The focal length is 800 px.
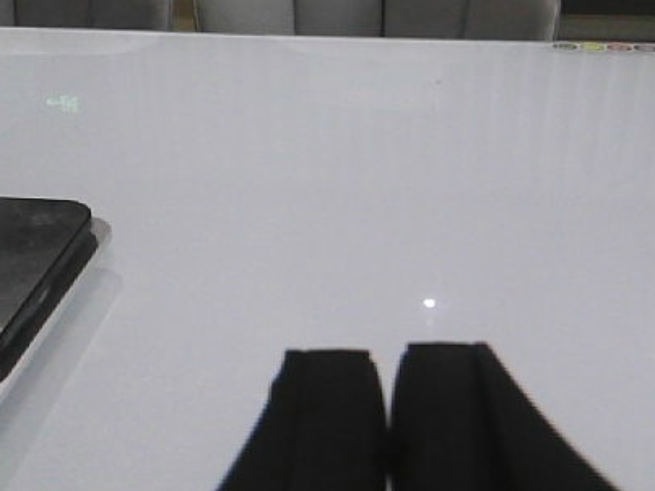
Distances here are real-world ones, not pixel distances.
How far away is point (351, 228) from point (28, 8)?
85.4 centimetres

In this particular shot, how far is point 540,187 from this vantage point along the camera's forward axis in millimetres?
553

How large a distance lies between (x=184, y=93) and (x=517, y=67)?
31.8cm

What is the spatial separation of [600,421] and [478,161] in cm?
26.6

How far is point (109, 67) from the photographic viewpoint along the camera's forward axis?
77.5cm

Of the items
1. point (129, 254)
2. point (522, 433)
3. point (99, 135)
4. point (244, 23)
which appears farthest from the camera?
point (244, 23)

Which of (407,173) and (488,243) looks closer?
(488,243)

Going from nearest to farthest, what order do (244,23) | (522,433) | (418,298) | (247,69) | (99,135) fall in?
(522,433) → (418,298) → (99,135) → (247,69) → (244,23)

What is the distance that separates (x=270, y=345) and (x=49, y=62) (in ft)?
1.633

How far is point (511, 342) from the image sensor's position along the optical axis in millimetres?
412

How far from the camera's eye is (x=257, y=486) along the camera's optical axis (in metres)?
0.086

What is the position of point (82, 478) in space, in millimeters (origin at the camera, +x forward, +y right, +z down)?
(342, -99, 94)

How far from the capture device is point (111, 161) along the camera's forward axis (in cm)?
59.5

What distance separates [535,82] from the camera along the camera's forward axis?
2.385ft

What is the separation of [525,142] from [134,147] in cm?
30.4

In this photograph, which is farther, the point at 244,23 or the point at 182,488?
the point at 244,23

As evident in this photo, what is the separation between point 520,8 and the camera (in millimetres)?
983

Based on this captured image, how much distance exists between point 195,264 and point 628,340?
9.61 inches

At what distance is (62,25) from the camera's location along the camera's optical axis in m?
1.144

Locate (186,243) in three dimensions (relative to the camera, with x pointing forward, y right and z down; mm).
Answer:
(498, -87, -2)

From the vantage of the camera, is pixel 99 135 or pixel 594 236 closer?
pixel 594 236

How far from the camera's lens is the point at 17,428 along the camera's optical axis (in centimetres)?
36.6

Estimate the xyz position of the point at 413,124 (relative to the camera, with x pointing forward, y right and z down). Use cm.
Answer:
(65.2, 7.1, -10.0)
